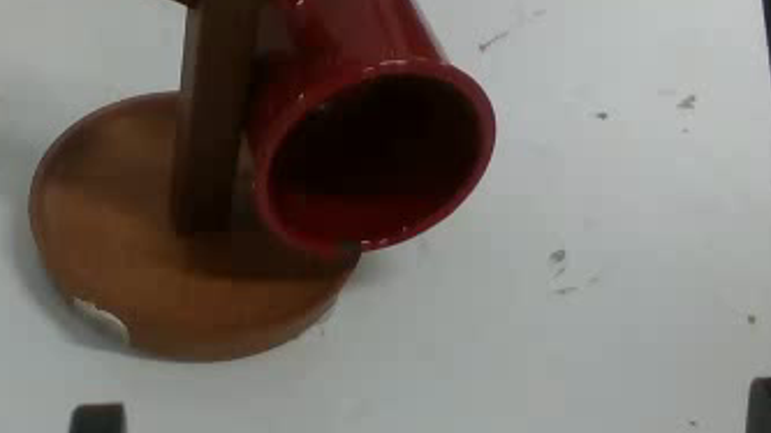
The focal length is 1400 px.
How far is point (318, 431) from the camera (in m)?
0.570
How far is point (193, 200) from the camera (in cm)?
59.4
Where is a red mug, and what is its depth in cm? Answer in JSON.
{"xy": [371, 135], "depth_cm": 61.3}
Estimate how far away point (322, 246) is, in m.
0.575
